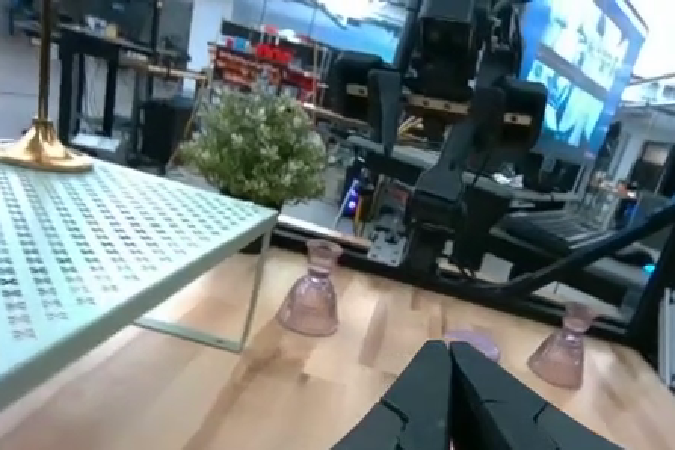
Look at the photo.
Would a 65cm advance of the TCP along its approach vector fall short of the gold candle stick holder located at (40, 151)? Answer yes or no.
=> No.
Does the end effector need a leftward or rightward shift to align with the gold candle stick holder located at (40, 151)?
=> Left.
